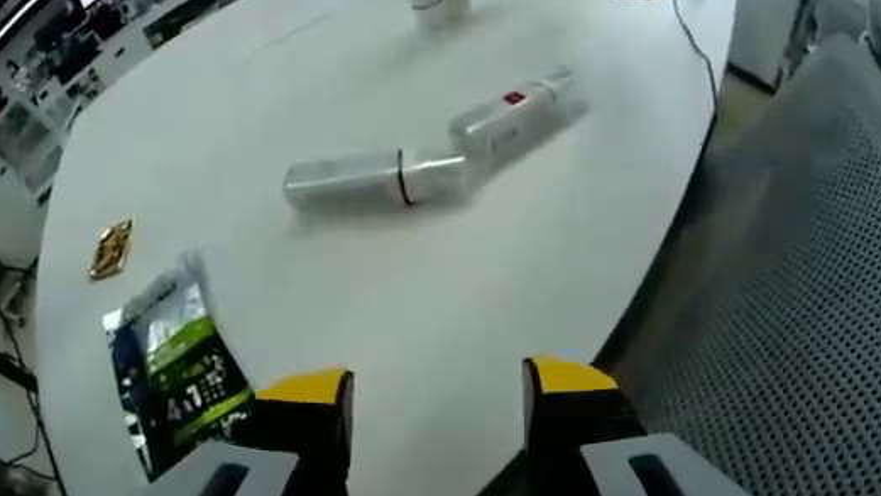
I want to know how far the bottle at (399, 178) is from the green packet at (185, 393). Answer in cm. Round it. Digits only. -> 19
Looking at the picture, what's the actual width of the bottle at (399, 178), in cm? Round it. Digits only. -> 3
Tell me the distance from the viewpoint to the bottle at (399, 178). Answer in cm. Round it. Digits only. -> 22
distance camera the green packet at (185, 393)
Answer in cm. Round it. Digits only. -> 15
